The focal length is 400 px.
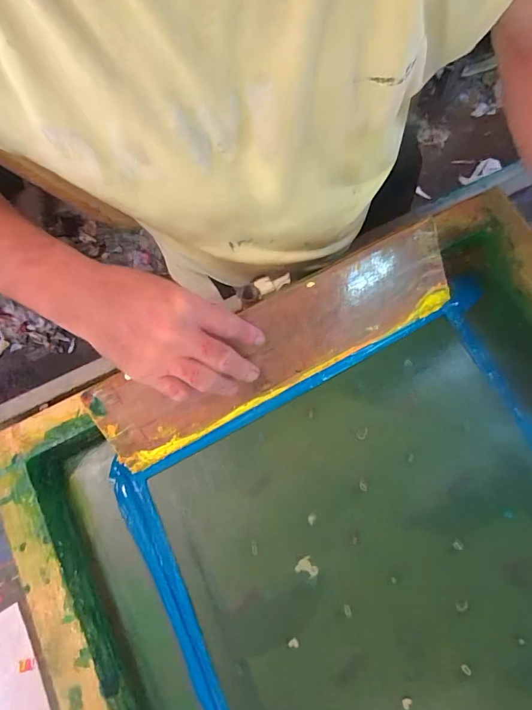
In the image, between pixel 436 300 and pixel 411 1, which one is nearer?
pixel 411 1

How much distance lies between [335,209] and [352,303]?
93 mm

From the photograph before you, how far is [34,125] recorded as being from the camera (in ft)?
0.890

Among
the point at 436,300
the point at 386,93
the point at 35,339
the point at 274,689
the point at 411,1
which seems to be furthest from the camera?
the point at 35,339

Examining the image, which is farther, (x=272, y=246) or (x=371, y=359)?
(x=371, y=359)

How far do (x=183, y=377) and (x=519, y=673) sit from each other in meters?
0.406

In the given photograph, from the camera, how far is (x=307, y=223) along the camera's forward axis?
389mm

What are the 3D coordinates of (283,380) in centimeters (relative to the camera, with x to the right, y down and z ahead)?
(1.8, 2.7, 42.5)

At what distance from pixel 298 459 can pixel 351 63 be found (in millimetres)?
346

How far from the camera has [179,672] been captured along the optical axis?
0.395 m

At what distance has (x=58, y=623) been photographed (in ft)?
1.189

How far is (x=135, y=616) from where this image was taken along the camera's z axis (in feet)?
1.315

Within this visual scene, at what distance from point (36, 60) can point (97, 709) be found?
482 millimetres

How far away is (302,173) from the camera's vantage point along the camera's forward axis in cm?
33.0

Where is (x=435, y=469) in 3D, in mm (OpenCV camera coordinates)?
(177, 119, 420)

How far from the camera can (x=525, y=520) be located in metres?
0.395

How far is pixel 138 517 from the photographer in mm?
419

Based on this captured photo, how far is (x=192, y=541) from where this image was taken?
0.412 metres

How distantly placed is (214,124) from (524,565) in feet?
1.547

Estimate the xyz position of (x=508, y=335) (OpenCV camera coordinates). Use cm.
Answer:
(27.2, -2.2, 45.2)

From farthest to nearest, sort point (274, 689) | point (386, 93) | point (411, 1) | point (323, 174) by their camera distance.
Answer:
point (274, 689)
point (323, 174)
point (386, 93)
point (411, 1)

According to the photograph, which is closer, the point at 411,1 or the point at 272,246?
the point at 411,1

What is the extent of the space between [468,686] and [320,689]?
13.5 cm
